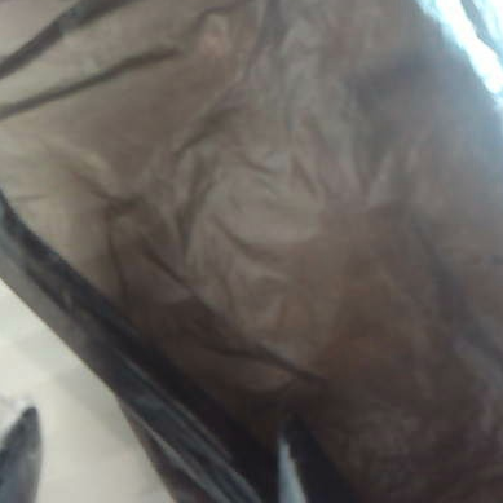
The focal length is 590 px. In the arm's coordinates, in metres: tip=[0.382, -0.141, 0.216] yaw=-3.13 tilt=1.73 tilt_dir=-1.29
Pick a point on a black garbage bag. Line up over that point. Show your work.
Black garbage bag: pixel (228, 118)
Where the gripper would land: (157, 429)
Gap right in the image ≈ -0.037 m (as if seen from straight overhead; perspective puts the point's pixel right of the landing spot)
Gap up in the image ≈ 0.019 m
Image right, in the arm's axes = (cos(yaw), sin(yaw)) = (cos(-3.13), sin(-3.13)) = (-1.000, -0.012)
Image up, in the arm's axes = (-sin(yaw), cos(yaw)) = (0.012, -1.000)
Move = gap right · image right + gap up · image up = -0.037 · (-1.000, -0.012) + 0.019 · (0.012, -1.000) = (0.037, -0.019) m
Goal = tip + move = (0.382, -0.141) + (0.037, -0.019) = (0.419, -0.160) m
Length of the move = √(0.037² + (-0.019)²) = 0.042 m
Already lined up (within 0.02 m)? 0.042 ≥ 0.02, so no
